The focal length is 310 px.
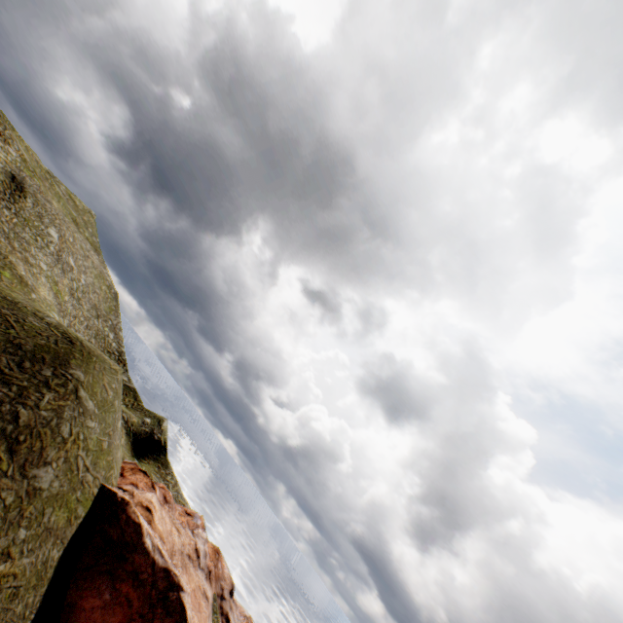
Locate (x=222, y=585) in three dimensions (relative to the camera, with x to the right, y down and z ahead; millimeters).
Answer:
(-10106, 31091, 35344)

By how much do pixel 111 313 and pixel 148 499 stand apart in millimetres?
39870

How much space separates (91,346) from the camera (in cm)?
2777

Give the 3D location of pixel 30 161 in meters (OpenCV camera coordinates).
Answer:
(-45.84, -24.55, 50.84)

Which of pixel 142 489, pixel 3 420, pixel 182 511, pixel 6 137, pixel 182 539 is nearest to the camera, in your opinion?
pixel 3 420

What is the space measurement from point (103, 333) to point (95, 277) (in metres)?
10.8

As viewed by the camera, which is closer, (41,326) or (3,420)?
(3,420)

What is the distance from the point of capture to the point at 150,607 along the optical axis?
2053 cm

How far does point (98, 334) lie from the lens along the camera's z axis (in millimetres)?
48781

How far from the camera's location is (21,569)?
54.5 ft

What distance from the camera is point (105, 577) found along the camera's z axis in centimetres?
2039

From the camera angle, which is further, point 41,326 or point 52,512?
point 41,326

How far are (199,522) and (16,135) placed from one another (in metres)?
64.2

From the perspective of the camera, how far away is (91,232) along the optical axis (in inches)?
2773

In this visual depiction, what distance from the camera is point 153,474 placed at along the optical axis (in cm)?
3869

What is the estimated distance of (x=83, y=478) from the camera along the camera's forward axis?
21.5 meters

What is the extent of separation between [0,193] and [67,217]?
22.8 metres

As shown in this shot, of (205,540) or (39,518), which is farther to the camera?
(205,540)

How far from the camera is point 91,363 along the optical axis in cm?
2519

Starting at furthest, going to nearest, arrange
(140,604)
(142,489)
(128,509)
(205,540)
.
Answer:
1. (205,540)
2. (142,489)
3. (128,509)
4. (140,604)

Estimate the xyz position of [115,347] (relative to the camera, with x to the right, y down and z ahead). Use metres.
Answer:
(-32.72, 5.93, 51.97)

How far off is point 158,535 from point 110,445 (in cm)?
801

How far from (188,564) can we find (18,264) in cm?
3420
